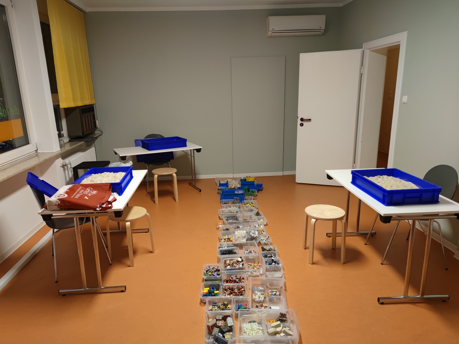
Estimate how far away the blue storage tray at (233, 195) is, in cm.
460.3
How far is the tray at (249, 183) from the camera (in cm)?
509.5
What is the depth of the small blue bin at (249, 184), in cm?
509.5
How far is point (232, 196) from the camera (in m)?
4.53
